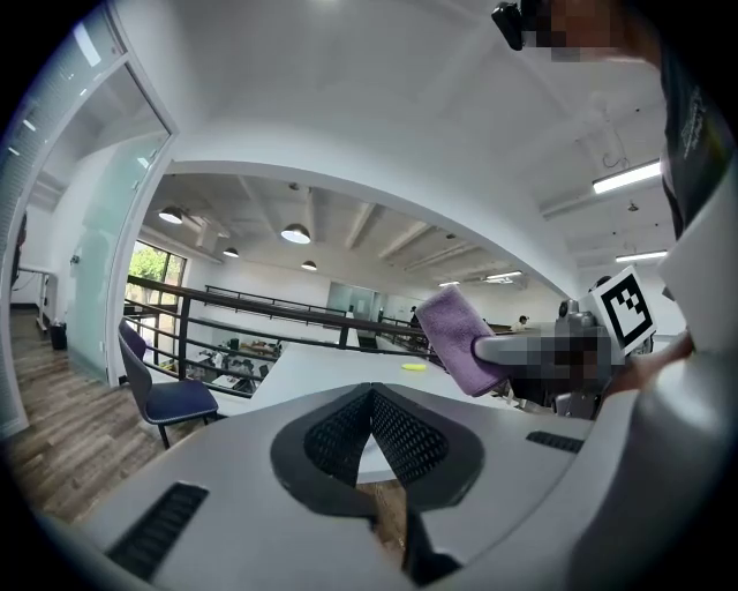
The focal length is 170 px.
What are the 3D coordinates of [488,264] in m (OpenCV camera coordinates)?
(4.096, -1.123, 5.248)

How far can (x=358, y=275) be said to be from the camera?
7148 millimetres

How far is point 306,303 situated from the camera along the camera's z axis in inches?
263.98

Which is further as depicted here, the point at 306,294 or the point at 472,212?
the point at 306,294

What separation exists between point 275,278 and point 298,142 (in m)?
5.94

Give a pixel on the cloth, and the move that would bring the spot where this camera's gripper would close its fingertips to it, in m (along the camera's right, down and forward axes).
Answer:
(458, 338), offset (0.091, -0.008, 0.068)

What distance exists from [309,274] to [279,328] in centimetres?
247.3

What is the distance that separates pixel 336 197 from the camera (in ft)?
13.41

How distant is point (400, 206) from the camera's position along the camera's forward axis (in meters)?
1.67

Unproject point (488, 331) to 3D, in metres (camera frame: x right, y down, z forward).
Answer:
(0.129, 0.037, 0.165)

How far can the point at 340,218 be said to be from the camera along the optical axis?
16.652ft

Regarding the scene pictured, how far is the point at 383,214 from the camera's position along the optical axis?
15.001ft

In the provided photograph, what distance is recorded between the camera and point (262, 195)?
3.83 metres

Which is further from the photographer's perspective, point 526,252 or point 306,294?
point 306,294

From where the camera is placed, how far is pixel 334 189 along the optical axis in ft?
5.06

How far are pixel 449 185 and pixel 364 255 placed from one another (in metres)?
5.57

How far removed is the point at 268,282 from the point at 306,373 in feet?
22.05

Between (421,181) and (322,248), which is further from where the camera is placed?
(322,248)
